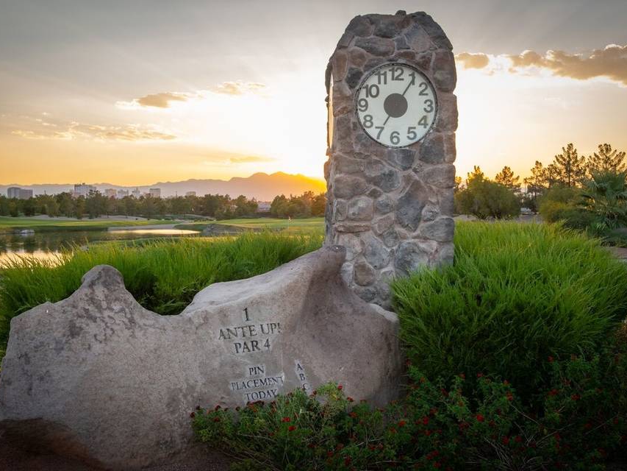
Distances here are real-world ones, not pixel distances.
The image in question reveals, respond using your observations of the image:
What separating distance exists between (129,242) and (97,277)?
4.05m

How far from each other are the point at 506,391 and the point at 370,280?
9.66ft

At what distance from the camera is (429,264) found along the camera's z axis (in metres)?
6.78

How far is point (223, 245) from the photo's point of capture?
7577 millimetres

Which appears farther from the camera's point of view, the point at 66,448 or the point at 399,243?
the point at 399,243

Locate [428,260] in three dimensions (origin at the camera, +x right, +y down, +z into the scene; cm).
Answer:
(155, 34, 679)

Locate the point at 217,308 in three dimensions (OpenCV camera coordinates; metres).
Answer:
(-0.85, 0.65, 4.50)

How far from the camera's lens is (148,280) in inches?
248

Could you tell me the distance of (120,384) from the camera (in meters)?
4.12

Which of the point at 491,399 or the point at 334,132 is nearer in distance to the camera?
the point at 491,399

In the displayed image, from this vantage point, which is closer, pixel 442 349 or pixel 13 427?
pixel 13 427

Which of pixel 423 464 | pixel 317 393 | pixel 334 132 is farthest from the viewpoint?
pixel 334 132

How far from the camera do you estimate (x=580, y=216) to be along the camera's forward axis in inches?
798

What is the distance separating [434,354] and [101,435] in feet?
9.91

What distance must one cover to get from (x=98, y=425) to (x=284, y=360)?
5.21 ft

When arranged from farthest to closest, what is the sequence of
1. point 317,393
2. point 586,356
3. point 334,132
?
point 334,132 > point 586,356 > point 317,393

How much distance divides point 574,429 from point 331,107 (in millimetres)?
4792

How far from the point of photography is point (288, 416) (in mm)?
3774

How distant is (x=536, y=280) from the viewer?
17.8 ft

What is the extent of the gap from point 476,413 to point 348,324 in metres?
1.44

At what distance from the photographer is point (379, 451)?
3.75 m

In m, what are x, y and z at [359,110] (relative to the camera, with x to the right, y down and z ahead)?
(0.61, -1.67, 6.70)

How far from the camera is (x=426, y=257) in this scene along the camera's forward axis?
22.3 ft
